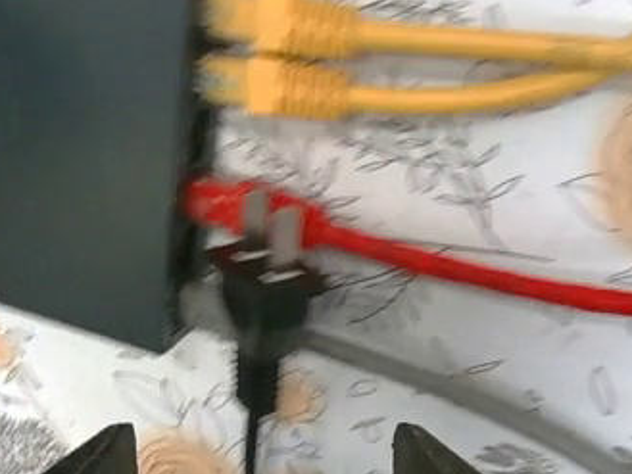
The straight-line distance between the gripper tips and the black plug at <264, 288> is 3.9 cm.
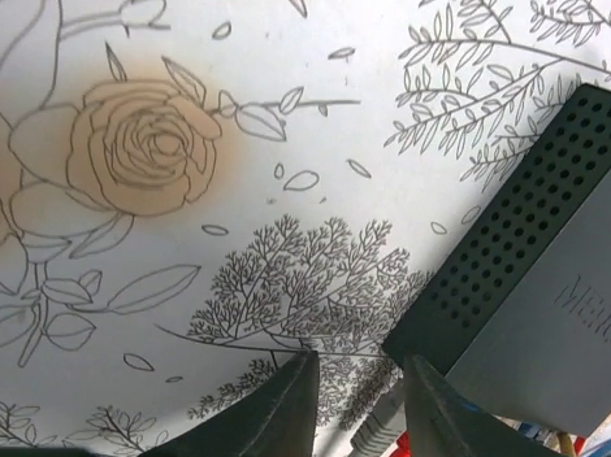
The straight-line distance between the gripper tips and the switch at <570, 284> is 7.0 cm.
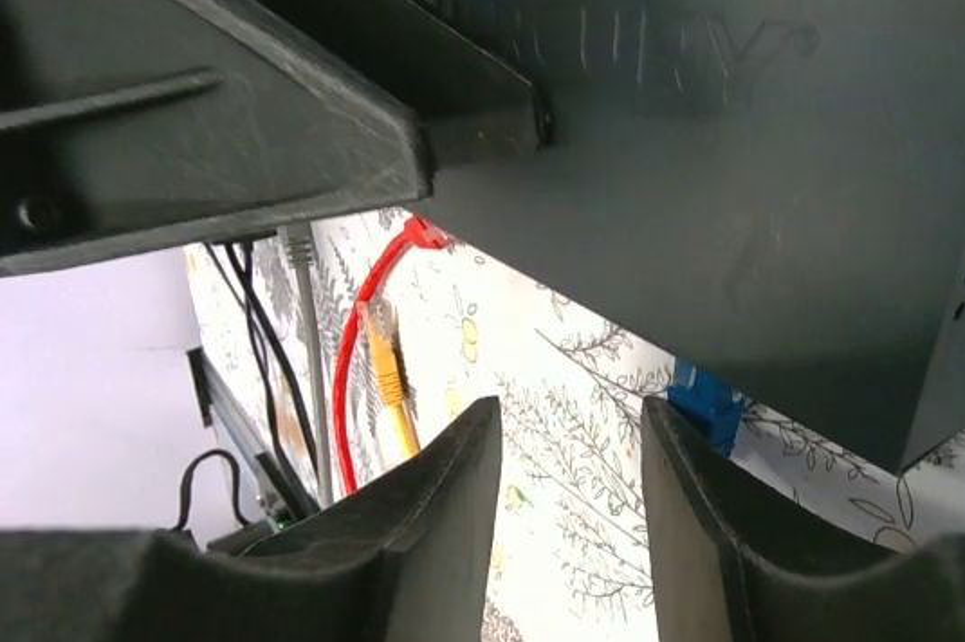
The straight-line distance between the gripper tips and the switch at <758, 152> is 7.1 cm.
